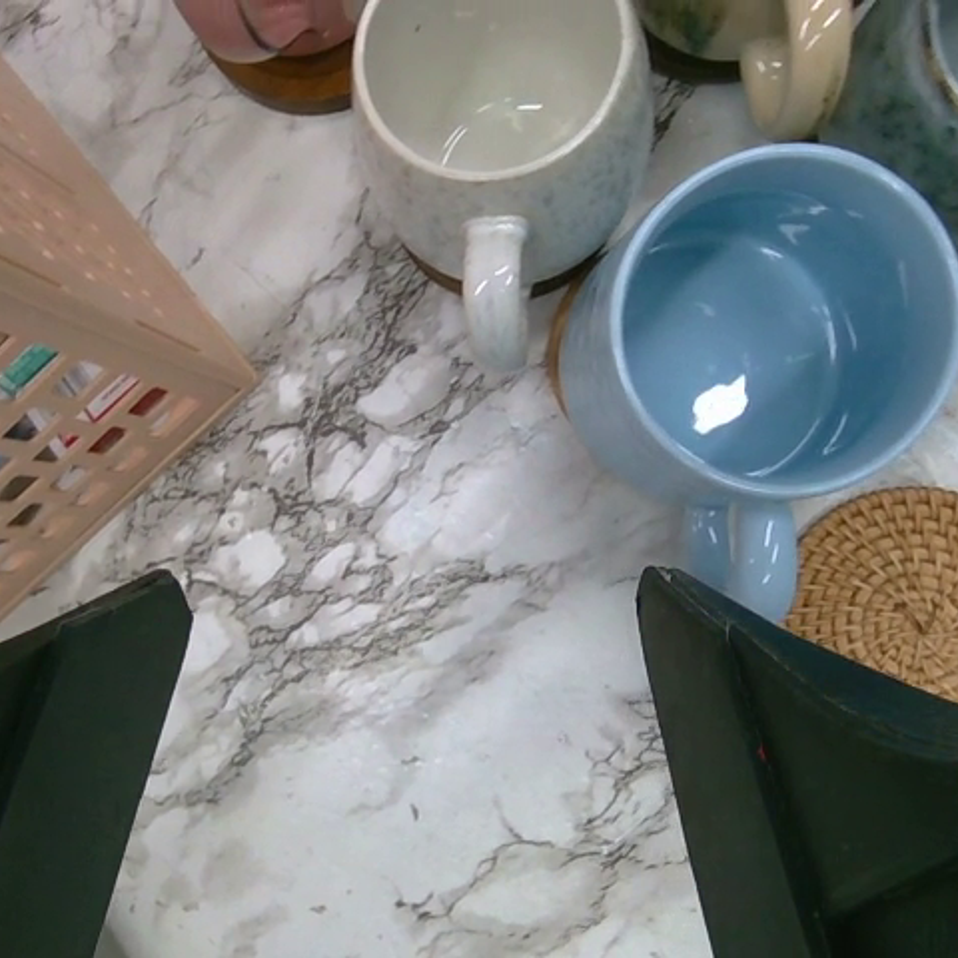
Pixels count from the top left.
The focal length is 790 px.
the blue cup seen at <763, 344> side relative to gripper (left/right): right
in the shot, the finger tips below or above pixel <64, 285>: below
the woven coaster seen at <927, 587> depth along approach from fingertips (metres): 0.063
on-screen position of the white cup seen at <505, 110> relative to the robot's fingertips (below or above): above
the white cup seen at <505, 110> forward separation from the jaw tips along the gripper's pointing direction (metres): 0.213
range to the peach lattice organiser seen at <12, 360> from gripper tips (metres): 0.135
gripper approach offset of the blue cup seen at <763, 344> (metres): 0.134
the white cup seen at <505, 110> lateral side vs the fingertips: right
